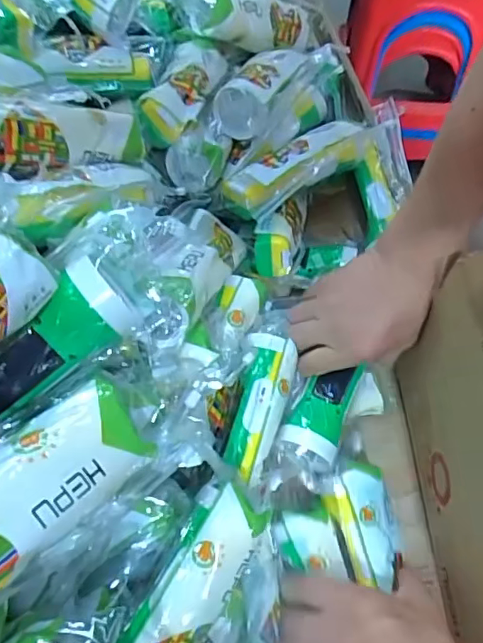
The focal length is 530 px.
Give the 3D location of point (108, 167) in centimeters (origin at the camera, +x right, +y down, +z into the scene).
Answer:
(-10.7, -12.4, 43.9)

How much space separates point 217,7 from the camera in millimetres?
597

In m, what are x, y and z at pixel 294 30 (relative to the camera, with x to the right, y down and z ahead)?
(0.065, -0.354, 0.669)

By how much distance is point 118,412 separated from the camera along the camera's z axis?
28.3 cm

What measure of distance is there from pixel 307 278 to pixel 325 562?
0.282 metres

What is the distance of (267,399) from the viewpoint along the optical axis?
45.3cm

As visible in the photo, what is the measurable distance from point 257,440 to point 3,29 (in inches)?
15.84

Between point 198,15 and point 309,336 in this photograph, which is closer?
point 309,336

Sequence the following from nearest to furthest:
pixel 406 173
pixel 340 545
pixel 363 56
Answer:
pixel 340 545
pixel 406 173
pixel 363 56

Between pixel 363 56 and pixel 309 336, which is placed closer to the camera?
pixel 309 336

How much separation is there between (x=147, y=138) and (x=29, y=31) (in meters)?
0.129

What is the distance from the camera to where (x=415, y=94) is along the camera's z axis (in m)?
1.959

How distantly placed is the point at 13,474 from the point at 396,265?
310 millimetres

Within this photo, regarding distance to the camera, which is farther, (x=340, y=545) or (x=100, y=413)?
(x=340, y=545)

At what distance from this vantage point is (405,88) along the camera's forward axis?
74.68 inches

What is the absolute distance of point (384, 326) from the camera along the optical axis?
439 mm

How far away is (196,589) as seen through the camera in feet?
1.126

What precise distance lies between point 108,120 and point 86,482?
300 mm

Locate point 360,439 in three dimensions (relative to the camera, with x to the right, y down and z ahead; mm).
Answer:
(116, 116, 514)

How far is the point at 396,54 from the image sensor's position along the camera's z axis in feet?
4.319

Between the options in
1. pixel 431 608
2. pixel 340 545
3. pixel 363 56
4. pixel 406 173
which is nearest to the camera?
pixel 431 608

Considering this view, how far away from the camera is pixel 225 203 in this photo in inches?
20.93

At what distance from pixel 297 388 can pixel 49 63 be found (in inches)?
14.82
